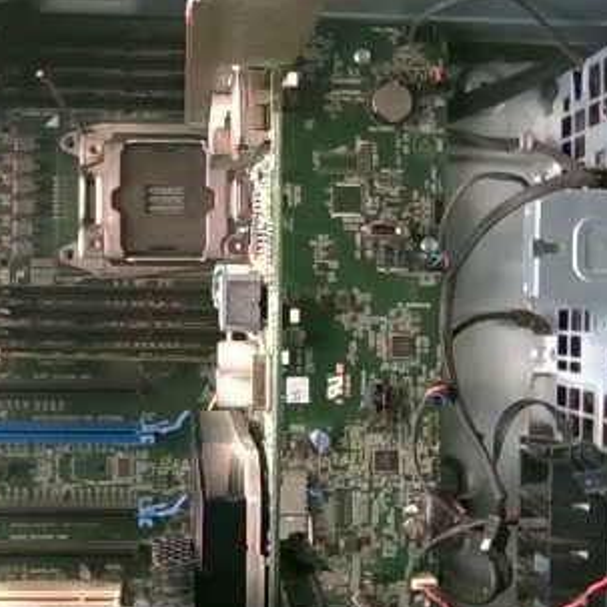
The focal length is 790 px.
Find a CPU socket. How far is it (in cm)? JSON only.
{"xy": [163, 203], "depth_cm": 39.2}
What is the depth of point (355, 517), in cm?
40.1
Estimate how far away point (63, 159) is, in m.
0.39
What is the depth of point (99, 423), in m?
0.39
